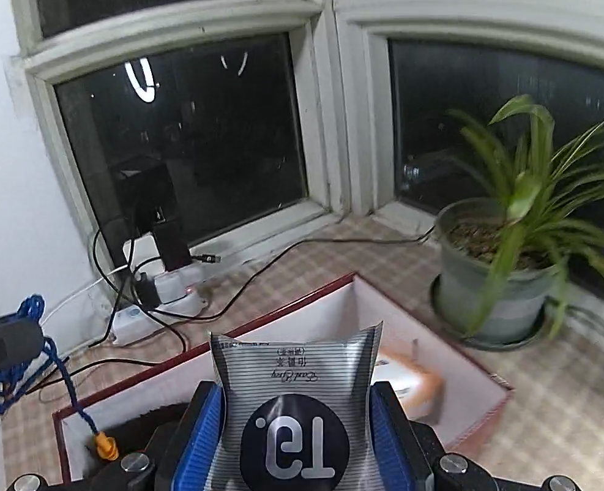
The straight-line distance between the surface at (156, 183) and the surface at (29, 54) is twenty-six centimetres.
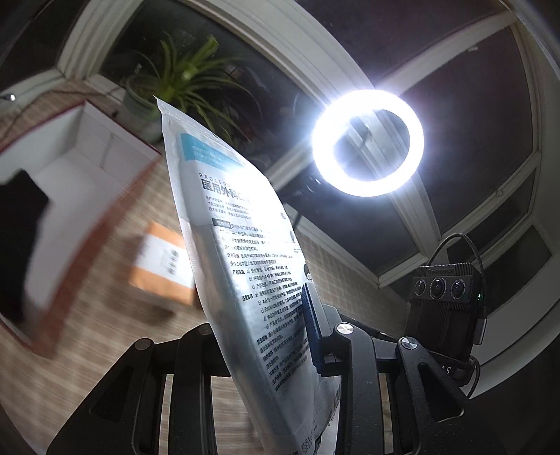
The straight-line distance between the surface at (309, 369) and the surface at (294, 400) is two centimetres.
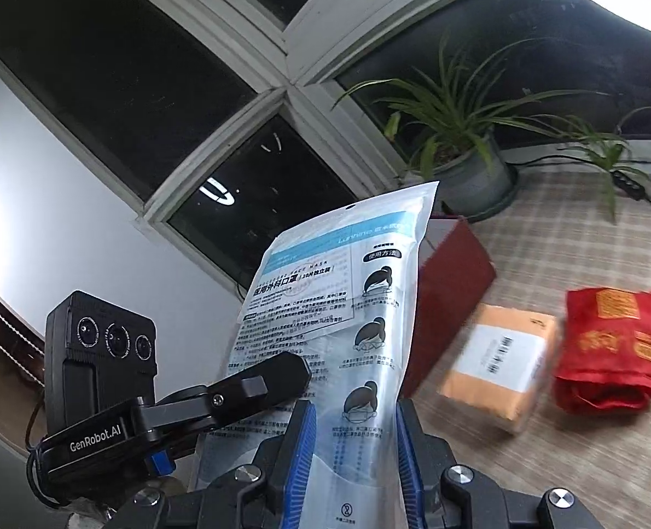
The straight-line distance between the surface at (120, 181) and the surface at (236, 409) is sixty-five centimetres.
